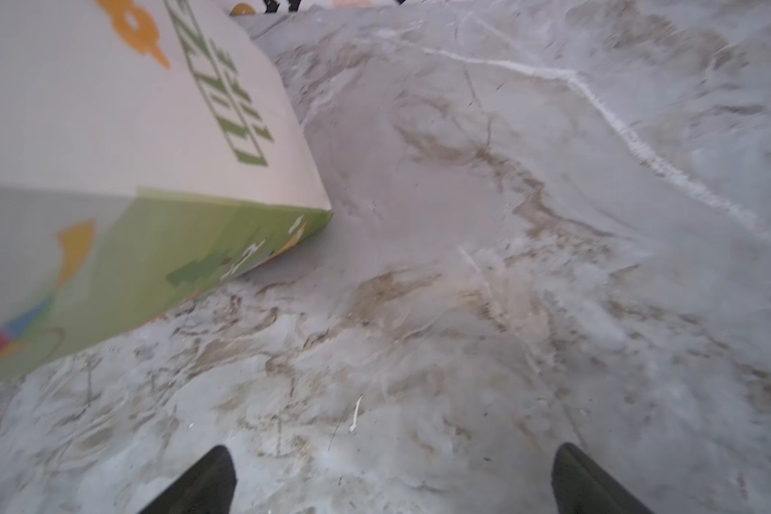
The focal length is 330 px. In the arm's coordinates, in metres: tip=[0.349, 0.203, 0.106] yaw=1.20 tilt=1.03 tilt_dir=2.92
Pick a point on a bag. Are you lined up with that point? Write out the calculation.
Bag: pixel (83, 109)
Going straight down, the gripper lands at: (433, 471)
Offset right in the picture ≈ -0.062 m
Offset up in the picture ≈ 0.073 m
Picture right, in the arm's axes = (cos(yaw), sin(yaw)) = (cos(1.20), sin(1.20)) = (0.362, 0.932)
Picture up, in the arm's axes = (-sin(yaw), cos(yaw)) = (-0.932, 0.362)
Move = offset right × picture right + offset up × picture up = -0.062 × (0.362, 0.932) + 0.073 × (-0.932, 0.362) = (-0.090, -0.031) m
New position = tip + move = (0.349, 0.203) + (-0.090, -0.031) = (0.259, 0.172) m
Length of the move = √((-0.090)² + (-0.031)²) = 0.095 m
Lined up (within 0.02 m)? 0.095 ≥ 0.02, so no
